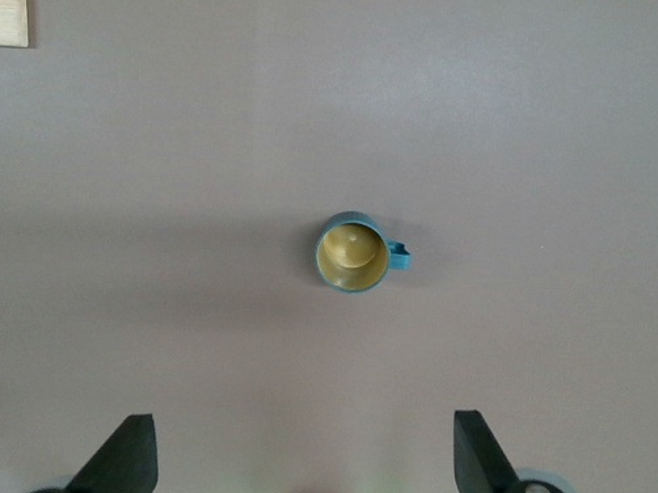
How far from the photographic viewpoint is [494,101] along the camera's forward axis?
1.978 ft

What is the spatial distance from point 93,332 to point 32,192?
20.0 cm

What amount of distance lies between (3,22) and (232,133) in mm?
304

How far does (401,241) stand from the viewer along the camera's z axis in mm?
644

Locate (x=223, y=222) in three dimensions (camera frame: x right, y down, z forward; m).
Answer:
(-0.134, -0.031, 0.650)

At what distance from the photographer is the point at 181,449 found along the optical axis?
0.72m

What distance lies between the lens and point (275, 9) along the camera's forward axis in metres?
0.59

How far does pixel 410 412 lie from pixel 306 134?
394mm

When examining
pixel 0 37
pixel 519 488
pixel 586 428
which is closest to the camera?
pixel 519 488

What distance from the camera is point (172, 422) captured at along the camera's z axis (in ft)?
2.33

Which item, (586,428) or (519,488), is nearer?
(519,488)

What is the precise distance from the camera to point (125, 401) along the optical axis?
2.323 feet

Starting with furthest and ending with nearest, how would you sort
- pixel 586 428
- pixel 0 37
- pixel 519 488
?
pixel 586 428
pixel 0 37
pixel 519 488

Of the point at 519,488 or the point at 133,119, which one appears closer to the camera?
the point at 519,488

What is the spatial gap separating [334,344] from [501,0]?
46.9cm

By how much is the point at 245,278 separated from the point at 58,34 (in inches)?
14.80

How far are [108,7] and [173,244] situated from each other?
0.30 metres

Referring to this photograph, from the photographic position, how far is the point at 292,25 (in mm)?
598

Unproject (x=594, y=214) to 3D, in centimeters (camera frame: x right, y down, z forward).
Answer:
(33.2, -4.0, 62.3)

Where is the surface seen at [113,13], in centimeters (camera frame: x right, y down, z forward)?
(-26.0, -28.0, 60.6)

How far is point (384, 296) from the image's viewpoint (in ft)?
2.16

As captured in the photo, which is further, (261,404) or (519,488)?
(261,404)

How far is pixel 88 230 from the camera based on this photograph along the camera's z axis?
2.167ft
